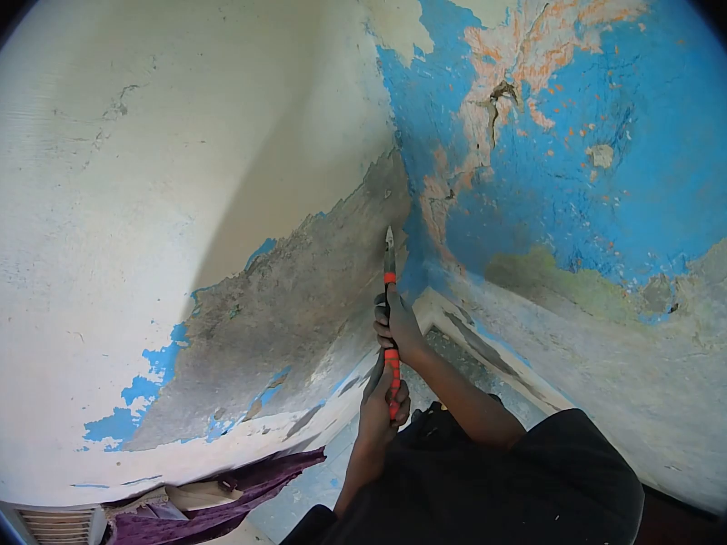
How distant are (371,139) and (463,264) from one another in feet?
1.198

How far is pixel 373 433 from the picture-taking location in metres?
0.361

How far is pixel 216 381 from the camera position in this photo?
355mm

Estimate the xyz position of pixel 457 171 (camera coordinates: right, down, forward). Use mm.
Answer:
(121, -131, 329)

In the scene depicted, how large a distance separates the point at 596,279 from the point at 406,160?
0.317m

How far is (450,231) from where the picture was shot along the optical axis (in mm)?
501

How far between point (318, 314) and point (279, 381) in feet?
0.585

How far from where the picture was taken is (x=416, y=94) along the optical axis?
0.255m

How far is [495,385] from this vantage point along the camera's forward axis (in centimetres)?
165.3

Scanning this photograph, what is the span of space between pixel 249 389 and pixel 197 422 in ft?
0.397

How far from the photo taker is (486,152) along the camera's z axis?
259 mm

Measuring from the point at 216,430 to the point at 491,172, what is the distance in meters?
0.625

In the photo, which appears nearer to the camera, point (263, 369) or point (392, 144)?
point (392, 144)

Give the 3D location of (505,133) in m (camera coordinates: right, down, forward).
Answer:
(0.132, -0.132, 0.215)

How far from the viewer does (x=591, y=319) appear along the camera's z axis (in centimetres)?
32.4

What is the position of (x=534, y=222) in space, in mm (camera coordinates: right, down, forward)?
(205, -62, 288)

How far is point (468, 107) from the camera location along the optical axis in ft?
0.729

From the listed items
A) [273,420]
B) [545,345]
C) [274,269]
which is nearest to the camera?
[274,269]

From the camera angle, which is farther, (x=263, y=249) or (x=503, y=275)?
(x=503, y=275)

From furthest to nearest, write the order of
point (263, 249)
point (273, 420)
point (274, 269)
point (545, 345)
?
point (273, 420) > point (545, 345) > point (274, 269) > point (263, 249)

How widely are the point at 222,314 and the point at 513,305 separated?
0.553 metres

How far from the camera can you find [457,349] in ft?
5.950

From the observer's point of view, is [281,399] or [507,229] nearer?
[507,229]
